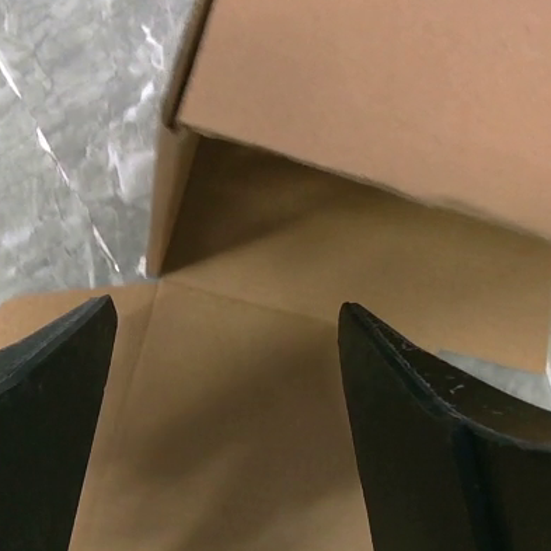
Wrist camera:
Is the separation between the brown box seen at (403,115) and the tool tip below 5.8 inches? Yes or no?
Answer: yes
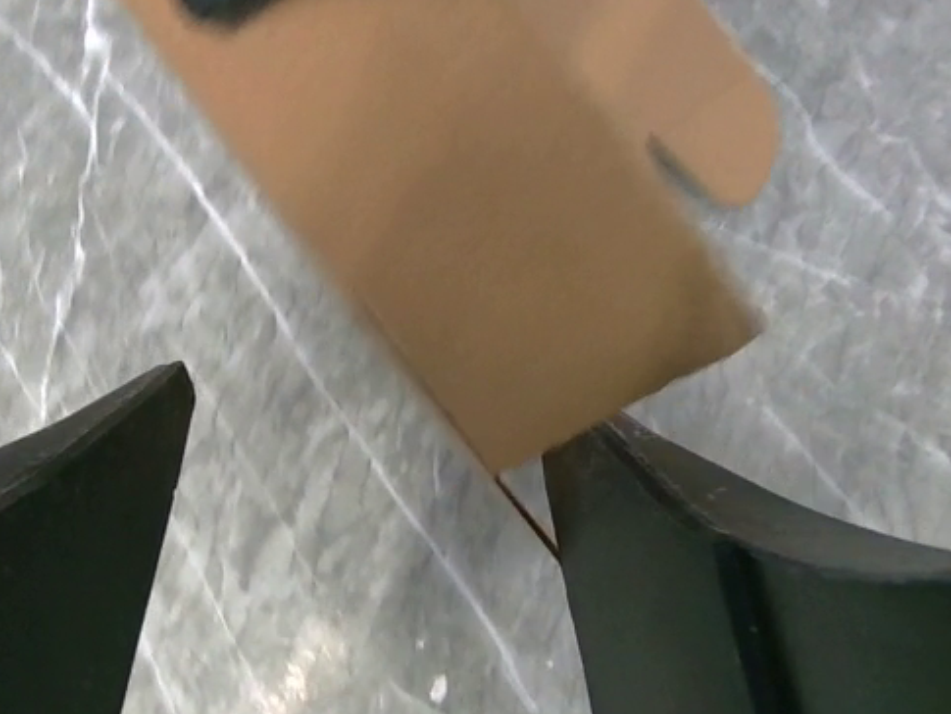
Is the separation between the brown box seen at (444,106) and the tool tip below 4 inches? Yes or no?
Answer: yes
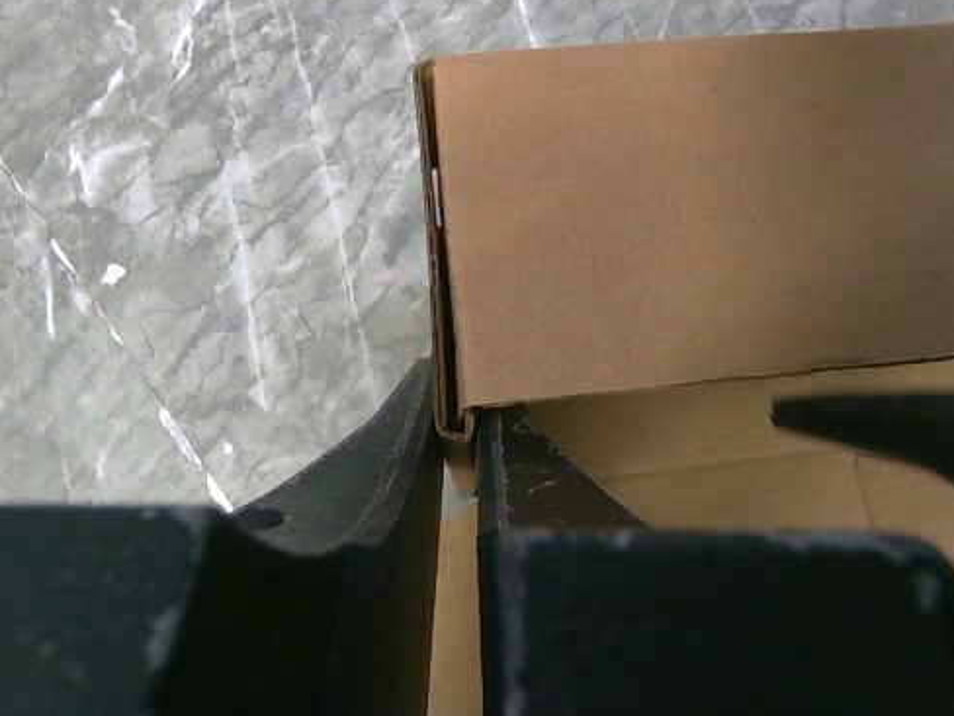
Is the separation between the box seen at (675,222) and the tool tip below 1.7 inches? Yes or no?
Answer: no
